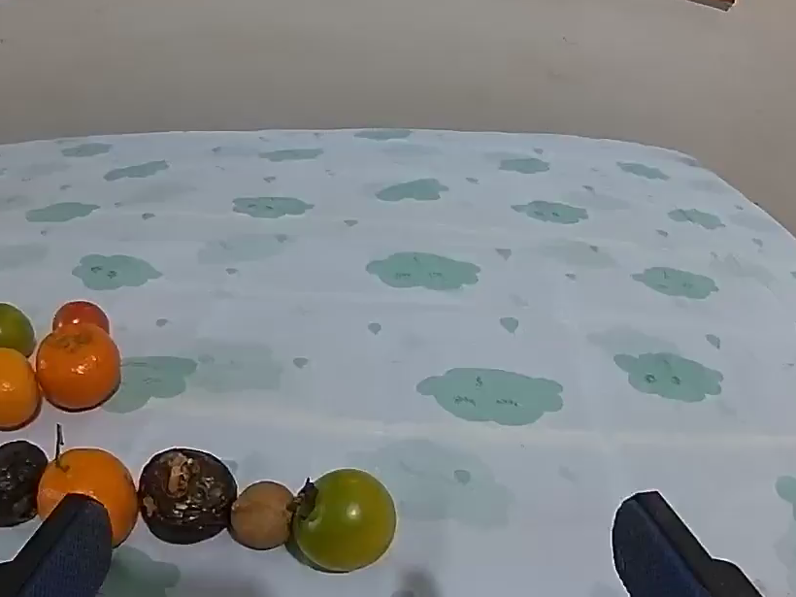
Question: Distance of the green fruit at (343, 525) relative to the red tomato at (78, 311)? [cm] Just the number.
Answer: 19.3

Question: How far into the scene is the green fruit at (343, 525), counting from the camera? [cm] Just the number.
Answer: 18.9

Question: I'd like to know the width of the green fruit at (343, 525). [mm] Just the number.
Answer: 35

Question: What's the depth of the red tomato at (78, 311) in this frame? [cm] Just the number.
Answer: 29.3

